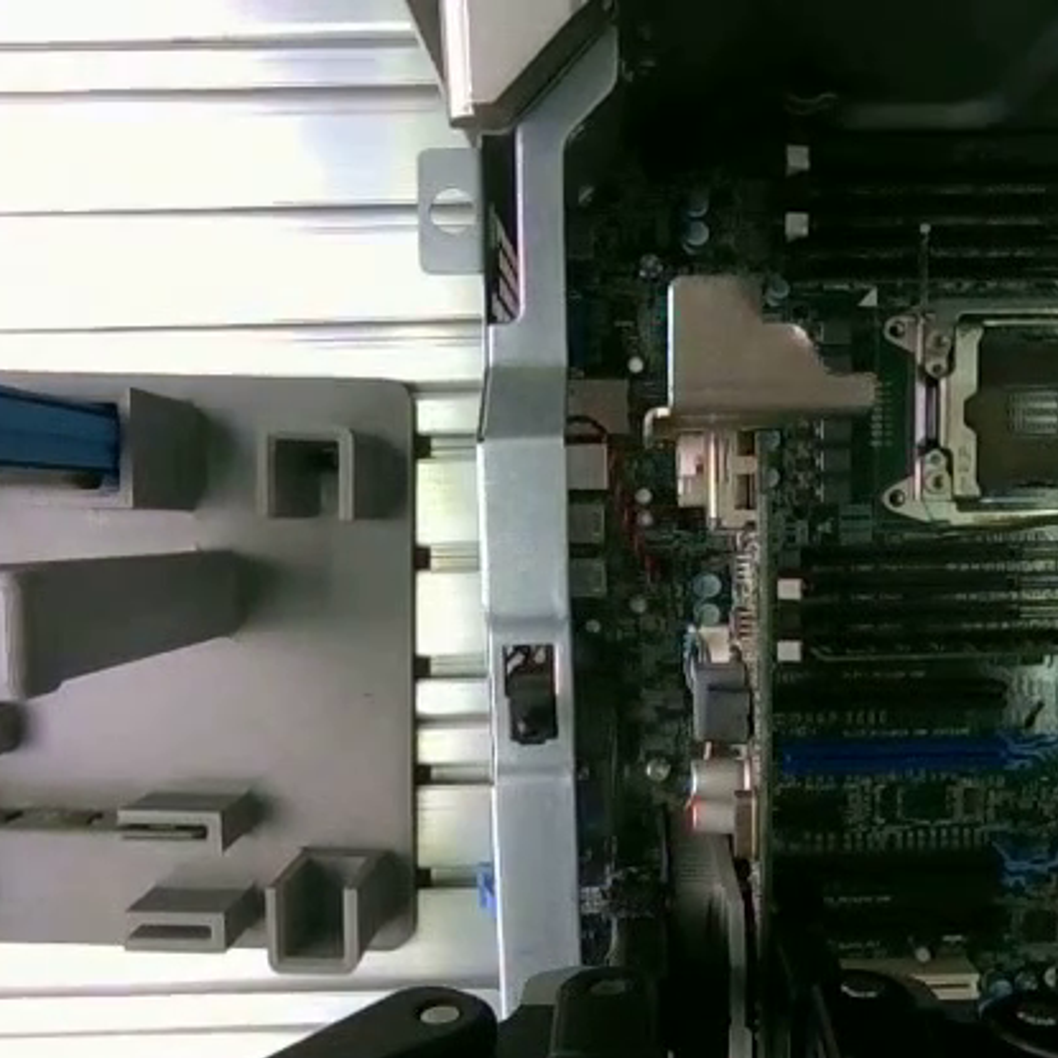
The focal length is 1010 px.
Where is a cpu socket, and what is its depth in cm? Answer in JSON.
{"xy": [1036, 388], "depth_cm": 33.4}
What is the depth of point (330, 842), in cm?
36.8
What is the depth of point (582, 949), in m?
0.203
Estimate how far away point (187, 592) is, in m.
0.314
